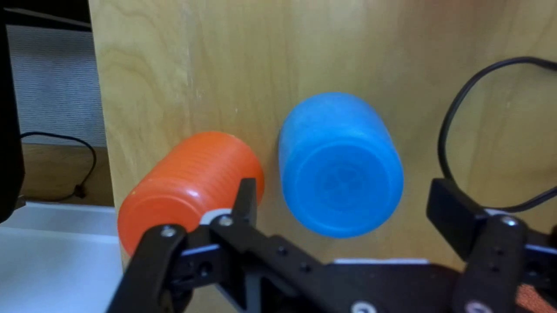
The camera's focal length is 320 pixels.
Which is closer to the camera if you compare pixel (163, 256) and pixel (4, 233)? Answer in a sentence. In the comparison between pixel (163, 256) and pixel (4, 233), the closer to the camera is pixel (163, 256).
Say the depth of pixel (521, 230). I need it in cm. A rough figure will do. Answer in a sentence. From the viewpoint of this photo, pixel (521, 230) is 11 cm away.
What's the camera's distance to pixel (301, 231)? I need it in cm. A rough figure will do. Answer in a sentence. Along the camera's viewing axis, pixel (301, 231) is 25 cm out.
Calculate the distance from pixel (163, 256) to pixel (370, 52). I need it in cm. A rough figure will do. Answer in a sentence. Pixel (163, 256) and pixel (370, 52) are 18 cm apart.
